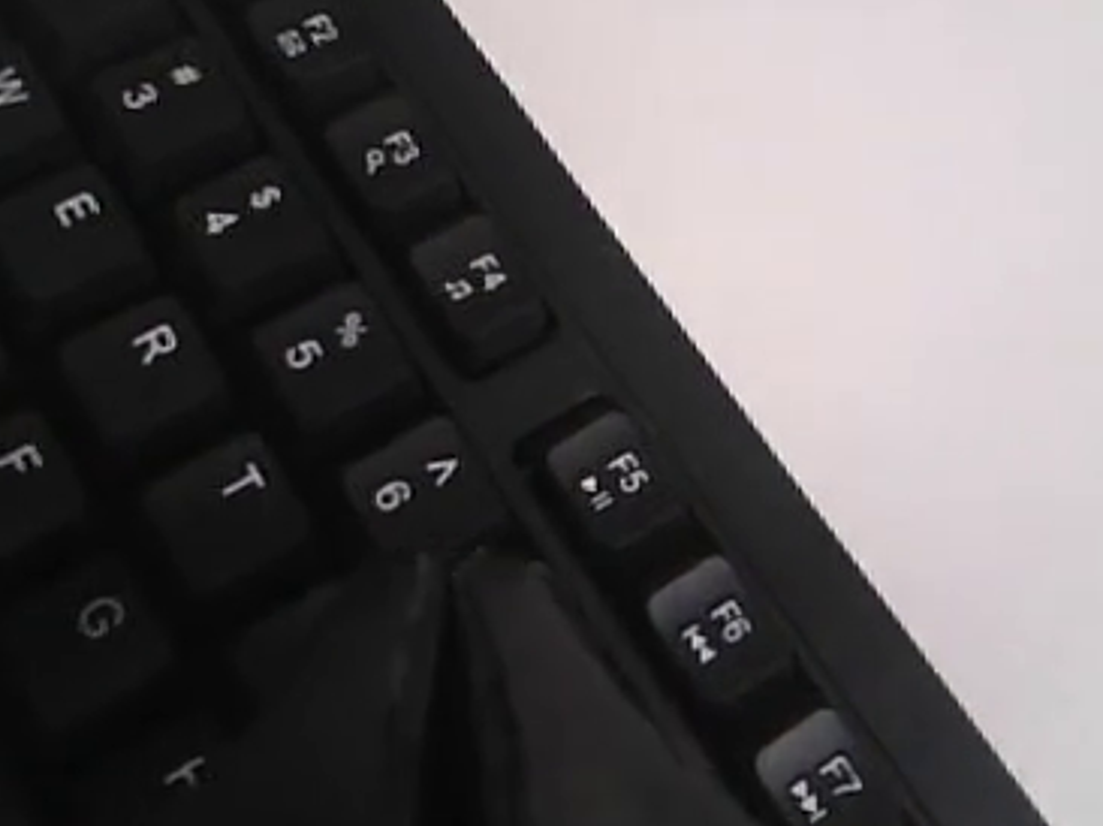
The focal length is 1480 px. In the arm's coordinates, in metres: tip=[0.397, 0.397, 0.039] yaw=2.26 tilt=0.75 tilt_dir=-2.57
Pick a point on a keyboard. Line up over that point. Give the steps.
Keyboard: pixel (22, 248)
Spot straight below the gripper: (396, 777)
Gap right in the image ≈ -0.044 m
Gap up in the image ≈ 0.057 m
Image right, in the arm's axes = (cos(yaw), sin(yaw)) = (cos(2.26), sin(2.26)) = (-0.636, 0.772)
Image up, in the arm's axes = (-sin(yaw), cos(yaw)) = (-0.772, -0.636)
Move = gap right × image right + gap up × image up = -0.044 × (-0.636, 0.772) + 0.057 × (-0.772, -0.636) = (-0.016, -0.070) m
Goal = tip + move = (0.397, 0.397) + (-0.016, -0.070) = (0.381, 0.327) m
Length of the move = √((-0.016)² + (-0.070)²) = 0.072 m
Lined up before the move (within 0.02 m)? 0.072 ≥ 0.02, so no
